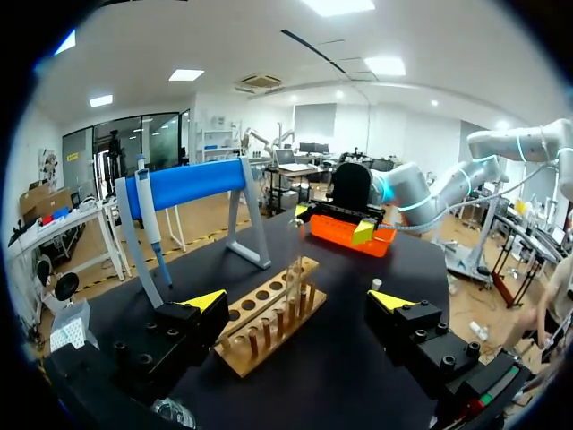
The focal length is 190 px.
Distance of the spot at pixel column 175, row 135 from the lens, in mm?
4457 mm.
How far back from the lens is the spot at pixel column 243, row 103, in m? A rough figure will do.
4.50 m.
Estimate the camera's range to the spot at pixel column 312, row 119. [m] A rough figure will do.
5.58 m.
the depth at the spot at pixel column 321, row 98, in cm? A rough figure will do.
452 cm.
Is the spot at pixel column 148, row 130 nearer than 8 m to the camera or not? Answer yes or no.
Yes.
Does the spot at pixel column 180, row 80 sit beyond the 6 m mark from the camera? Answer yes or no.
No.
